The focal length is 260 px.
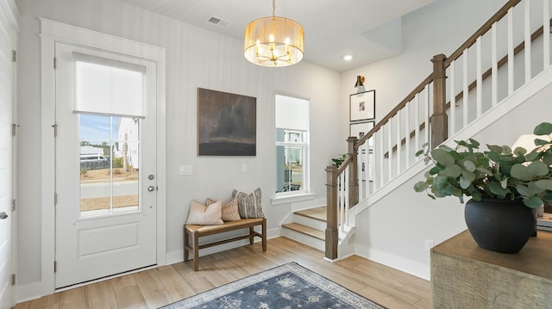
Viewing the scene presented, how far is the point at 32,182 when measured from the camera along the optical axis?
95.8 inches

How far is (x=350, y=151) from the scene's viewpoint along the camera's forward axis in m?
3.47

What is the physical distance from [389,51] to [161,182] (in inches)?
152

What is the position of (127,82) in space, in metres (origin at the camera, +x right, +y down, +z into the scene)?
(-1.64, -0.80, 2.91)

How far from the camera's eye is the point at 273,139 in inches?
166

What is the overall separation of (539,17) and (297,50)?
2913 mm

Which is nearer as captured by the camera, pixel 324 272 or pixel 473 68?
pixel 324 272

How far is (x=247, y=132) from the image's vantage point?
152 inches

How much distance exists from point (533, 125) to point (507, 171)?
73.3 inches

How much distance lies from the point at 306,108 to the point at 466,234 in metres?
3.75

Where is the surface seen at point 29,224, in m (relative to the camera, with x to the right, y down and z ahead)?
(-2.25, 0.64, 2.42)

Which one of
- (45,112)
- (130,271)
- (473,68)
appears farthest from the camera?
(473,68)

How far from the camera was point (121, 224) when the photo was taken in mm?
2873

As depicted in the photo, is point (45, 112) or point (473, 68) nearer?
point (45, 112)

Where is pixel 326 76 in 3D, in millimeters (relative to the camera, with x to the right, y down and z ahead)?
(939, -1460, 4930)

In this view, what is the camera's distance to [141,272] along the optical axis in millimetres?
2945

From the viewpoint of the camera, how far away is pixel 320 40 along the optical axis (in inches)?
149

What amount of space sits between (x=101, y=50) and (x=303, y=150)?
321 cm

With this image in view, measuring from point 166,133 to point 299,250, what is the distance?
2309 mm

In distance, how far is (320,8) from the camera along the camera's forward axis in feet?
9.66

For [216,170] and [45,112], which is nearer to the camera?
[45,112]

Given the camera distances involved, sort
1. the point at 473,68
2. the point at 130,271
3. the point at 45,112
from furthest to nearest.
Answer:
the point at 473,68
the point at 130,271
the point at 45,112

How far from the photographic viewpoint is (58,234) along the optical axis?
2541 mm
